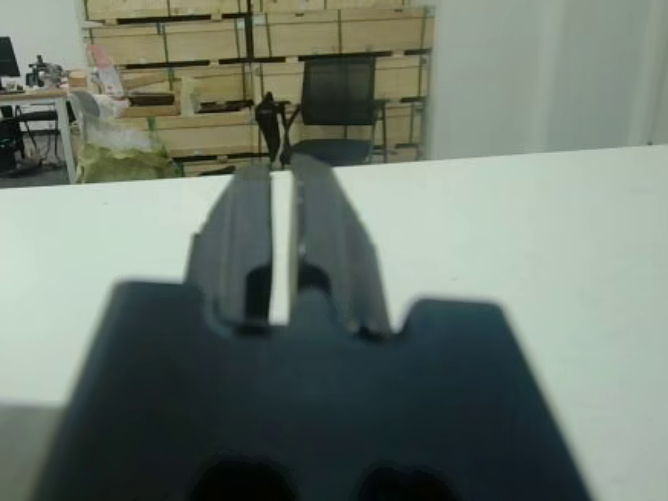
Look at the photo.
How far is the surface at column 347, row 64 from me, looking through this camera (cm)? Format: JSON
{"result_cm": 231}
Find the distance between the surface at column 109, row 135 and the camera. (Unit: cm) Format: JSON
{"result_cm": 208}
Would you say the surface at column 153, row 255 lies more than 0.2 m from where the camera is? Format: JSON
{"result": true}
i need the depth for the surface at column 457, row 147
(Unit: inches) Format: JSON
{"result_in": 104}
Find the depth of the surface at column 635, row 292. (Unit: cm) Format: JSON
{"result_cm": 33}
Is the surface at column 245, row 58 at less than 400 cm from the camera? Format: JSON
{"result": true}
